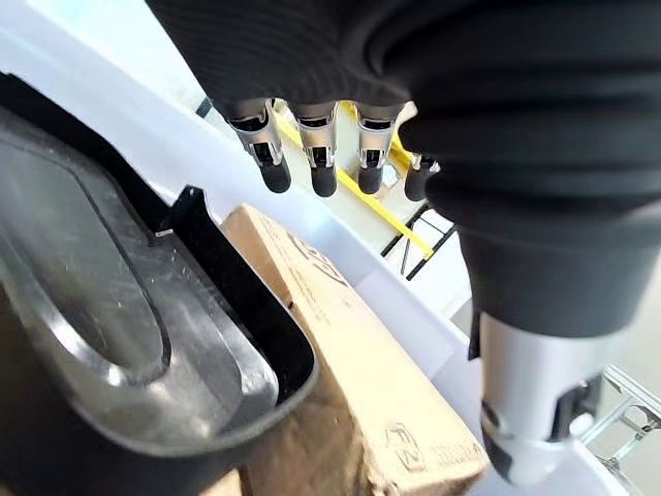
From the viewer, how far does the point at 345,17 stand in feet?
0.23

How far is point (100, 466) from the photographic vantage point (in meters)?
0.11

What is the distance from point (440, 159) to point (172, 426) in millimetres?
164

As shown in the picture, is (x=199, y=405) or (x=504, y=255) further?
(x=199, y=405)

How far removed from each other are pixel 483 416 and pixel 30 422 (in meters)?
0.15

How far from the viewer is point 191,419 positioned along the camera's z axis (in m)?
0.16

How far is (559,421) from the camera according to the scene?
0.314ft

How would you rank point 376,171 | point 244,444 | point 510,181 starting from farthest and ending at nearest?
point 376,171 > point 244,444 > point 510,181

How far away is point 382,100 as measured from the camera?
0.319 ft

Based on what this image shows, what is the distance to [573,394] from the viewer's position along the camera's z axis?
0.09 meters

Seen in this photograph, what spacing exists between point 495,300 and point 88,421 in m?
0.14

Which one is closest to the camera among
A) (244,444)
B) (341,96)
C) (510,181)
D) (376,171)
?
(510,181)

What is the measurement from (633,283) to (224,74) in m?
0.11

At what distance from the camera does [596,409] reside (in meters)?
0.09

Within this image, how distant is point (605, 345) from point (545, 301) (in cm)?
2.1

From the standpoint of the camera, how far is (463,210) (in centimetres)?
7.0

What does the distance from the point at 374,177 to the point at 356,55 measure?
136 mm

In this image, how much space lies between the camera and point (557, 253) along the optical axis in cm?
6.6

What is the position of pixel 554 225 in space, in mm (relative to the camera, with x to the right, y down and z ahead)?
(41, -8, 62)

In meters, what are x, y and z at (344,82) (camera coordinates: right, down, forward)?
(0.002, -0.052, 0.091)

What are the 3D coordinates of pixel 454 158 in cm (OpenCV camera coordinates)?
(2.4, -2.2, 6.6)

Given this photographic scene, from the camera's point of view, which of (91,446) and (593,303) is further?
(91,446)

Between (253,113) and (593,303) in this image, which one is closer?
(593,303)
